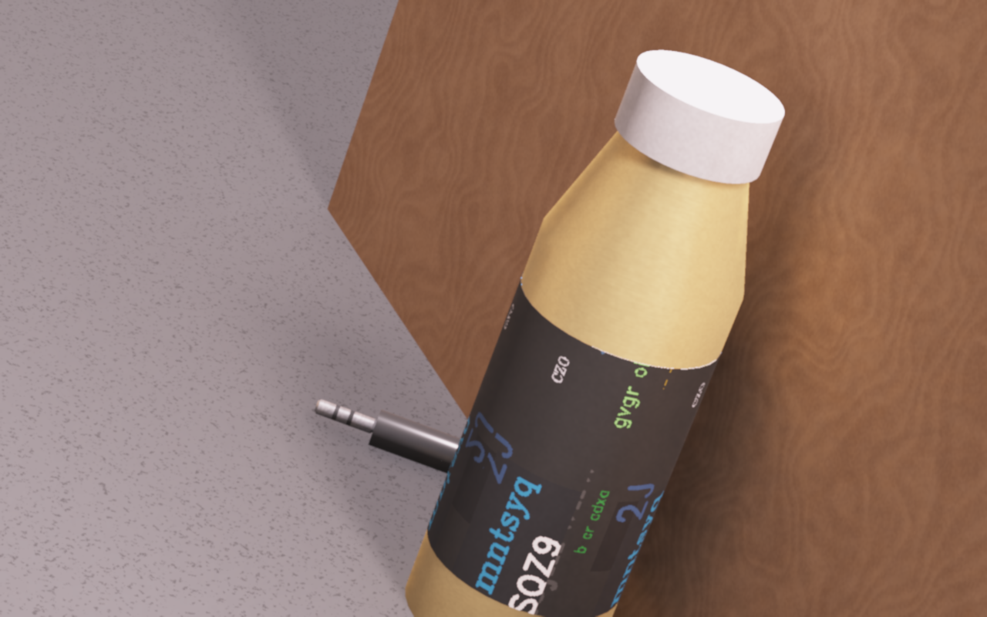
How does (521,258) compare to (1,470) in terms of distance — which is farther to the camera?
(521,258)

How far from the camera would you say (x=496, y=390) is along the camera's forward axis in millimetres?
580

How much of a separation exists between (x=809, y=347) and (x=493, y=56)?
0.519 feet

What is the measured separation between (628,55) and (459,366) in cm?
9.5

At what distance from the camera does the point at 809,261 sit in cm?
57.1

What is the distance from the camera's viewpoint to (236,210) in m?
0.751

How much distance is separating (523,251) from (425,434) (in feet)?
0.163

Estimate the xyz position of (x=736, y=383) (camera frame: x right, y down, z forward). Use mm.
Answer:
(49, 15, 589)

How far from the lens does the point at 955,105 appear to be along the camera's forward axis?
1.755ft

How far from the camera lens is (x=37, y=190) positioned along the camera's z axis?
0.722 meters

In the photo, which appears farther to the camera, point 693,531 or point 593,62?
point 593,62

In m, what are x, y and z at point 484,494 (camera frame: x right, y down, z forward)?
(-0.002, 0.037, 0.583)

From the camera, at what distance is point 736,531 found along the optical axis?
58.3 cm

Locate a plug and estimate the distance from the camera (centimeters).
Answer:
(398, 436), 65.6 centimeters

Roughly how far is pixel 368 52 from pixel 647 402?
33.9 cm

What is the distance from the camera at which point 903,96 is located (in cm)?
55.0

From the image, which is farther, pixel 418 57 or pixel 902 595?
pixel 418 57

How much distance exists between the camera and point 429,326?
71.2 centimetres
